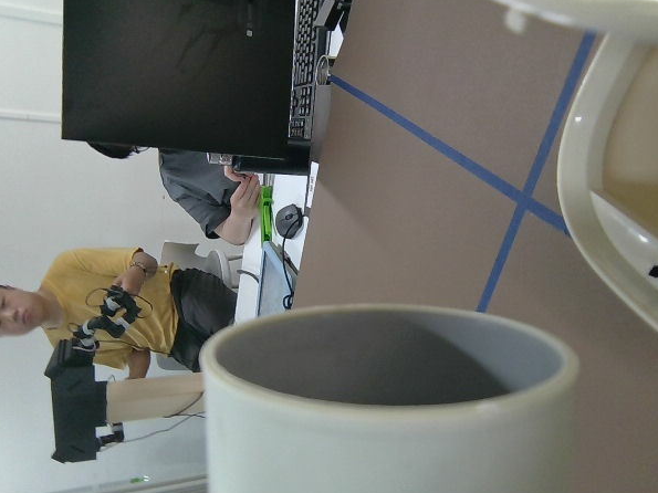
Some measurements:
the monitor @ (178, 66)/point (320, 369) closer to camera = Point (320, 369)
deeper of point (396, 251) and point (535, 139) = Point (396, 251)
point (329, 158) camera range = 73.5 cm
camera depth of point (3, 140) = 233.6 cm
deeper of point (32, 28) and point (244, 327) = Point (32, 28)
